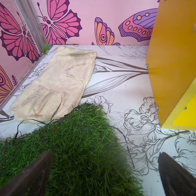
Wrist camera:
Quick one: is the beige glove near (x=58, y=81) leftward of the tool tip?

Yes

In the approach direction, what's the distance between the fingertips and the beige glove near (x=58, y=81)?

19.1 centimetres.

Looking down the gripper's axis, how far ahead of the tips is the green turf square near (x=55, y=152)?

I'd say 3.8 centimetres.

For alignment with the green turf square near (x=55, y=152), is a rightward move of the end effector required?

No

